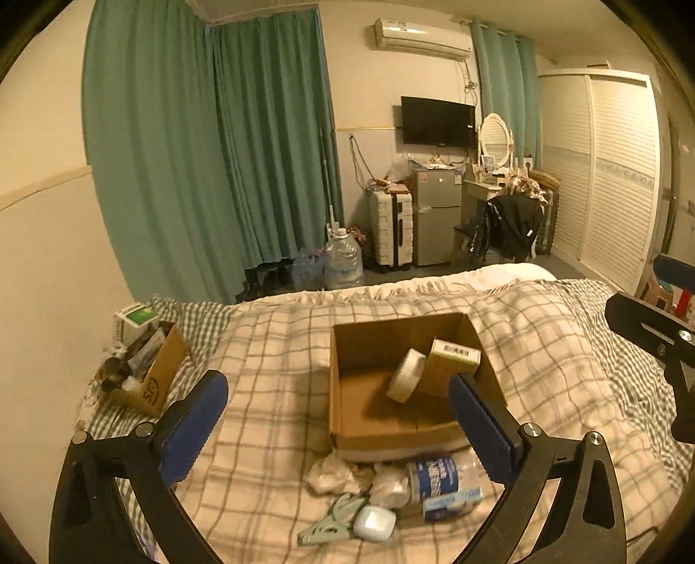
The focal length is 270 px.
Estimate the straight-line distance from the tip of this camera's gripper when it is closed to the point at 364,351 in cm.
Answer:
31.5

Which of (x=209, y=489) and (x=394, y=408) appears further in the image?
(x=394, y=408)

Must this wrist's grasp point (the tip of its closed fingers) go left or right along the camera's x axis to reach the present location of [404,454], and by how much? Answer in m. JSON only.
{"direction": "right", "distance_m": 0.085}

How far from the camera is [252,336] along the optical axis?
0.54m

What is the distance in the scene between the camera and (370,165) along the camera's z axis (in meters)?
2.07

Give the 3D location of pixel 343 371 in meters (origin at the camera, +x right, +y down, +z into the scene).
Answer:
(0.009, 0.132, 0.461)

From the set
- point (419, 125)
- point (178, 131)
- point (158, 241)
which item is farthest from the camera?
point (419, 125)

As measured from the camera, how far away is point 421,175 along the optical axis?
1781 millimetres

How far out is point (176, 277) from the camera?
1098 millimetres

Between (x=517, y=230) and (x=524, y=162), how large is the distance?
5.083 feet

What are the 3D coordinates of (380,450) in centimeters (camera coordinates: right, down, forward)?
(5.0, 18.4, 28.1)

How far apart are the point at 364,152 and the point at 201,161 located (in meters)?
1.31

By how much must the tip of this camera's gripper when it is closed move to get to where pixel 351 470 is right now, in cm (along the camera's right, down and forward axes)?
(1.7, 18.9, 16.3)

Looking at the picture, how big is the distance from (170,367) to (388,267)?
6.066 ft

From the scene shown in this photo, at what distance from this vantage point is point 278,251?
242.2cm

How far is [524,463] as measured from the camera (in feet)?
0.16

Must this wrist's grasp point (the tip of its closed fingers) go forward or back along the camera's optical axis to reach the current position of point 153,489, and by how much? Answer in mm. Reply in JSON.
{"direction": "back", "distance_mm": 90}

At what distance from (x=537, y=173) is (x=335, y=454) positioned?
2922 millimetres

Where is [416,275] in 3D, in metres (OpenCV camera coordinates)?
(0.616, -0.170, 2.049)

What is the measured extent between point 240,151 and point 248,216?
59.1 cm

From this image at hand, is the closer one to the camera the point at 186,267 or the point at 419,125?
the point at 186,267

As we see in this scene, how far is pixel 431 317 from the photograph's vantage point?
40.4 cm

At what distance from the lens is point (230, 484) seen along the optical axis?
0.864 feet

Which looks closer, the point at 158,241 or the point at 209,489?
the point at 209,489

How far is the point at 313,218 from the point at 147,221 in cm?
159.4

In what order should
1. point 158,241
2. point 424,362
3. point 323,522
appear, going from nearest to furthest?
point 323,522
point 424,362
point 158,241

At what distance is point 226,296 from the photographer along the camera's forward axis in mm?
1759
